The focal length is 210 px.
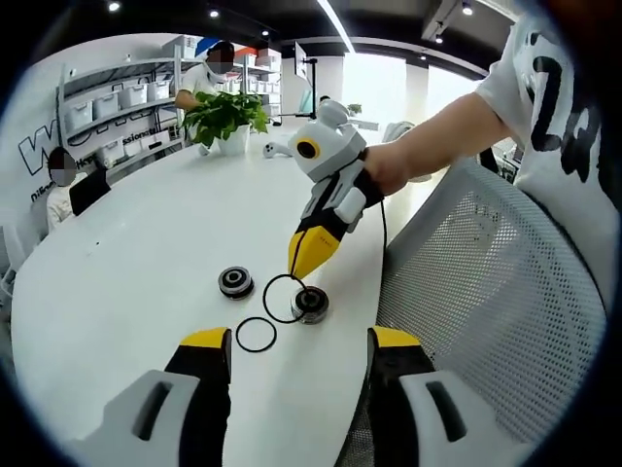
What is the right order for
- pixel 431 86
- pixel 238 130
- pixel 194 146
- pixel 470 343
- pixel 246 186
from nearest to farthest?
pixel 470 343 → pixel 246 186 → pixel 238 130 → pixel 194 146 → pixel 431 86

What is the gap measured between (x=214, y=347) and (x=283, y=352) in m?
0.12

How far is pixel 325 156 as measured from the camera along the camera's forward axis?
21.1cm

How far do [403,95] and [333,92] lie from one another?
5.622ft

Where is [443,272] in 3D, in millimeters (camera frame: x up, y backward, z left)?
(-41, -197, -154)

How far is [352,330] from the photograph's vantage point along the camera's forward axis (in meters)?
0.20

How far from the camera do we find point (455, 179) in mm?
215

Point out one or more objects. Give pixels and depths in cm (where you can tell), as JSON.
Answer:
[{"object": "table", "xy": [362, 292], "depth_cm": 24.6}, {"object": "rubber ring", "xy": [286, 298]}]

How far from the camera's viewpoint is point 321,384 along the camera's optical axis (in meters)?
0.15

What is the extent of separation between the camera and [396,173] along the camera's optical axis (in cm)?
23.3

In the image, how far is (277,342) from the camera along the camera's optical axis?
0.19m

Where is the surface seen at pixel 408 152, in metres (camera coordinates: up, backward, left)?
(0.111, -0.231, -0.131)

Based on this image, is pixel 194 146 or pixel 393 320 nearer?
pixel 393 320

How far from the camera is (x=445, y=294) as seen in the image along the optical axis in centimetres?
18.0

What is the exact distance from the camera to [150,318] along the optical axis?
193 millimetres

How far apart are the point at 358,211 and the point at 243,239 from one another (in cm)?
20.9

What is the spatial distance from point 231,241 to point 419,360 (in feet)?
1.03

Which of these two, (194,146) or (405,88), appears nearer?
(194,146)
